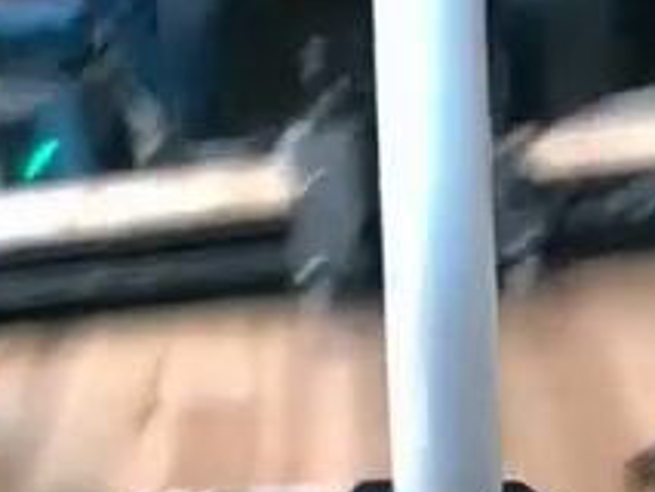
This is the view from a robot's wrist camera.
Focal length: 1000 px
[request] What's the range from the camera to point <66, 41>?
(A) 388mm (B) 181mm
[reply] B
[request] Say the depth of point <484, 373>.
(A) 153mm (B) 89mm
[reply] B
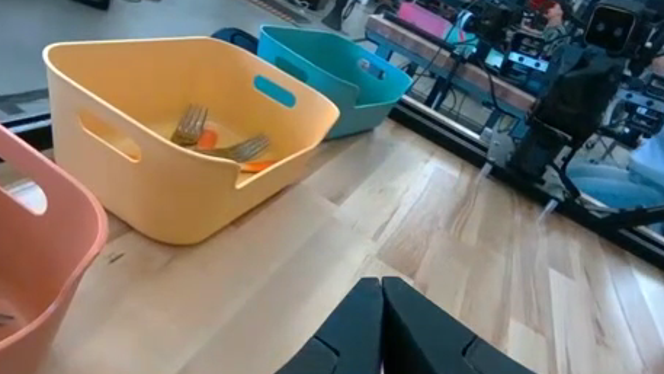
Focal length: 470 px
[request] What's the range from the camera to point <365, 112>?
(A) 1068mm (B) 1984mm (C) 575mm (D) 3686mm
[reply] C
[request] Say the depth of point <297, 262>.
(A) 345mm (B) 1255mm (C) 658mm (D) 181mm
[reply] A
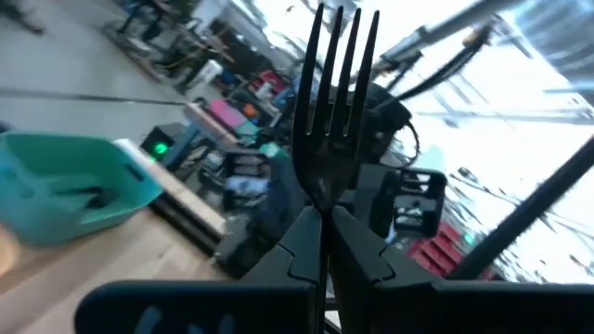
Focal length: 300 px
[request] What's the range from the camera to point <61, 63>?
(A) 5682mm (B) 2987mm
[reply] B
[request] Say the depth of point <69, 81>.
(A) 5313mm (B) 2812mm
[reply] B
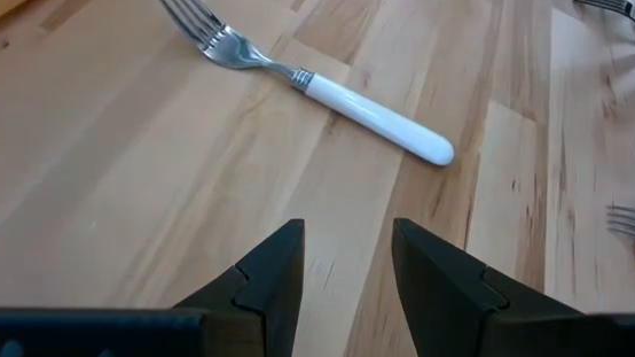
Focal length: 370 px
[request] What's the range from the camera to point <425, 310>?
(A) 82mm (B) 43mm
[reply] A
[request] Say the depth of point <579, 287>.
(A) 334mm (B) 106mm (C) 188mm
[reply] C
